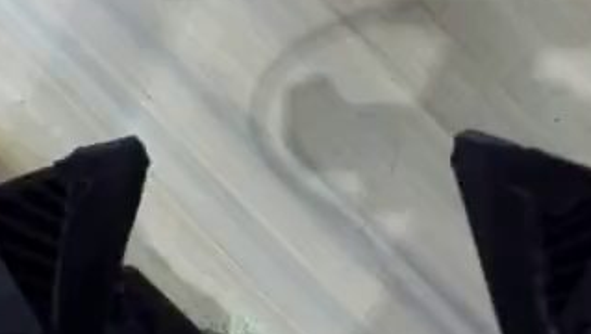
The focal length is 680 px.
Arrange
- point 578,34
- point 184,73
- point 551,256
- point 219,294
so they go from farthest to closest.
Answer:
point 219,294
point 184,73
point 578,34
point 551,256

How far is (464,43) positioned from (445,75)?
2.5 cm

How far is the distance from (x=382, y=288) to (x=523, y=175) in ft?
1.19

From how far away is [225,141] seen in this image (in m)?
0.49

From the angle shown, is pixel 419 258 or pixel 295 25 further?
pixel 419 258

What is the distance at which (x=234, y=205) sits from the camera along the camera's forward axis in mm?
506

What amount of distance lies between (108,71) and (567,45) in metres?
0.32

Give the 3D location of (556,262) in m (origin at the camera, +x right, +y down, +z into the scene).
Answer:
(0.051, 0.018, 0.133)

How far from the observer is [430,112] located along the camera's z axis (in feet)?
1.54

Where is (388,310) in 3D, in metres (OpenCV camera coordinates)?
(0.069, 0.106, 0.515)

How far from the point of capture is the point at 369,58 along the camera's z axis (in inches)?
18.28

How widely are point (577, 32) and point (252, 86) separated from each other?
0.729 feet

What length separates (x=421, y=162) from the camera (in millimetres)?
481

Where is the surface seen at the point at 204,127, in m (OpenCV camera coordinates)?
(-0.066, -0.029, 0.492)

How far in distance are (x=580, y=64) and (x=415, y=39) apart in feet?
0.36

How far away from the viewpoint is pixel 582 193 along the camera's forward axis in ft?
0.48

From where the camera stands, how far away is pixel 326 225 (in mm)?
502

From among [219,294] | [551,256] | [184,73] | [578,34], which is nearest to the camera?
[551,256]

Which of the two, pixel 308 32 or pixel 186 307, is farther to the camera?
pixel 186 307

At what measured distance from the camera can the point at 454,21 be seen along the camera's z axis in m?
0.45

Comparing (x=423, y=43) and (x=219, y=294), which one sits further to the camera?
(x=219, y=294)

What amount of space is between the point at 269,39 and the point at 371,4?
0.07 meters

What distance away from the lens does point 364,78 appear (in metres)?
0.47
